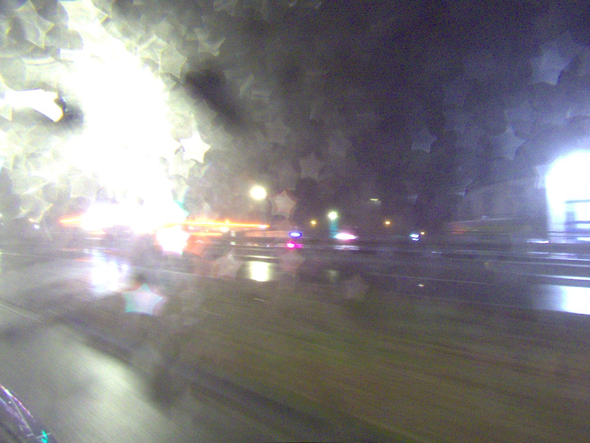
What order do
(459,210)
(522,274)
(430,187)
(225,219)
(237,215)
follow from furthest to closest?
(459,210), (225,219), (430,187), (522,274), (237,215)

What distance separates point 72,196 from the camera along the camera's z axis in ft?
123

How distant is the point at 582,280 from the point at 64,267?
18.3 meters

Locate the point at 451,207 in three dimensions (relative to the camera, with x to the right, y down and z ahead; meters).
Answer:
(14.02, -1.23, 32.49)

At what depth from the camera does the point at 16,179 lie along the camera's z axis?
3394cm

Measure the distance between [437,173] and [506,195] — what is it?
13.8 m

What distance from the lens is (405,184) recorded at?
1631 centimetres

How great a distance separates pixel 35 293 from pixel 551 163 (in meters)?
26.3

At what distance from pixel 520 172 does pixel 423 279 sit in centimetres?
1802

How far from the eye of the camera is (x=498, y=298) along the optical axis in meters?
12.4

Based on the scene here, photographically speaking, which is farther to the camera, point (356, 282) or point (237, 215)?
point (356, 282)

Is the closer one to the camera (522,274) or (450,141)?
(522,274)

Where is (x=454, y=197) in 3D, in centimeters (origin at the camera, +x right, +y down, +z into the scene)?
(1470, -213, 3338)

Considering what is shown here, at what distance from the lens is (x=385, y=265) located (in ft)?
48.0

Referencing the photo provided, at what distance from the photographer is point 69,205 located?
37282 mm

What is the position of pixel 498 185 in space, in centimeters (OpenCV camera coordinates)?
(1436, -250, 2551)

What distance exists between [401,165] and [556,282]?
7692 millimetres

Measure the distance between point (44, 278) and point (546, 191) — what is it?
87.6 feet

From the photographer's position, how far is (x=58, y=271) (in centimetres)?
1332

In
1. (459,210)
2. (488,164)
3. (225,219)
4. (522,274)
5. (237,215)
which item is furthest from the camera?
(459,210)

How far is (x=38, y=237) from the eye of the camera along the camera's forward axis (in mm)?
39060

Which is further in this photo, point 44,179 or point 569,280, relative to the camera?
point 44,179

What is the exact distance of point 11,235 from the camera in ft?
136
